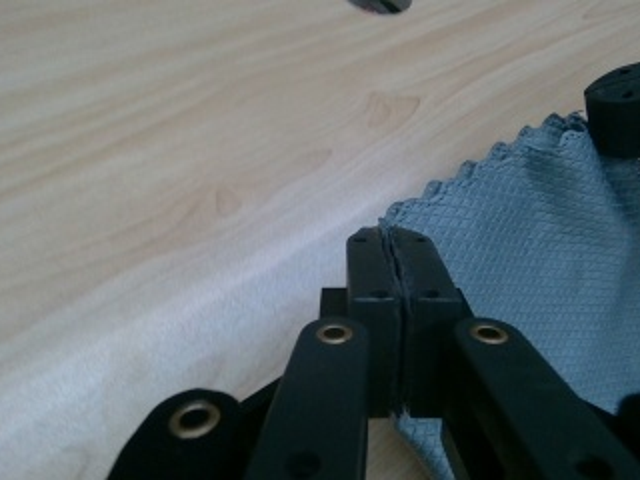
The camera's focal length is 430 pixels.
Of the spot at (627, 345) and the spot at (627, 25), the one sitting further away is the spot at (627, 25).
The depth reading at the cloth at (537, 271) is 16.8 cm.
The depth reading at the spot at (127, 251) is 18.0 cm.
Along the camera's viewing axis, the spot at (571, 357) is 16.8 cm out.
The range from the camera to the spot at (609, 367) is 17.2 cm.
